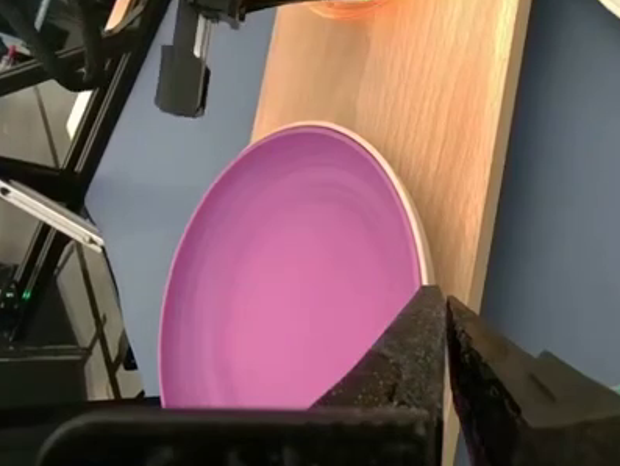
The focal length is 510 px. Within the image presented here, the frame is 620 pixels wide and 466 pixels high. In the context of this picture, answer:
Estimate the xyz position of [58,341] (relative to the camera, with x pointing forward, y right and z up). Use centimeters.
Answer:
(285.9, -129.0, -56.2)

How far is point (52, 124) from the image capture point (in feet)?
12.121

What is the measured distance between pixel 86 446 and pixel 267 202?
28.5 cm

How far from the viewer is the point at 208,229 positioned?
34.2cm

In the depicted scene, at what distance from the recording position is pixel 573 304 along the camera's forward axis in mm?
223

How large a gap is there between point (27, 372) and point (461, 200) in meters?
2.944

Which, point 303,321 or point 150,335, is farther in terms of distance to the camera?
point 150,335

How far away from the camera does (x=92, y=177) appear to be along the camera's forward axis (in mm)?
716

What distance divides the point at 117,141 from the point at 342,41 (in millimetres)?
440

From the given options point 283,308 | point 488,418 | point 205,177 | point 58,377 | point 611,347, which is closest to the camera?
point 488,418

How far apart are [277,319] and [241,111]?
0.218 metres

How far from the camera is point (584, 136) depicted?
0.228m

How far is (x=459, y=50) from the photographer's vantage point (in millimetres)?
245

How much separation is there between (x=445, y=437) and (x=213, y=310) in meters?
0.182

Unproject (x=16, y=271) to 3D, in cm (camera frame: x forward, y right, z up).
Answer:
(83.3, -43.7, -5.7)

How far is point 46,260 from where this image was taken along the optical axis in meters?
0.779

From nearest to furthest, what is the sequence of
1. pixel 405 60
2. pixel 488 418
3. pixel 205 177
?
pixel 488 418 → pixel 405 60 → pixel 205 177

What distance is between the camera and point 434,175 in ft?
0.813

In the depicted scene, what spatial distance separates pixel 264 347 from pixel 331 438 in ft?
0.936

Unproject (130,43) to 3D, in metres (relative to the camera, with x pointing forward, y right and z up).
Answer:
(0.631, -0.211, 0.227)

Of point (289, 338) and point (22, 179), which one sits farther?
point (22, 179)

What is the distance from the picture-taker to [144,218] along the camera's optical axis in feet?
1.890

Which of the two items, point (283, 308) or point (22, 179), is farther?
point (22, 179)
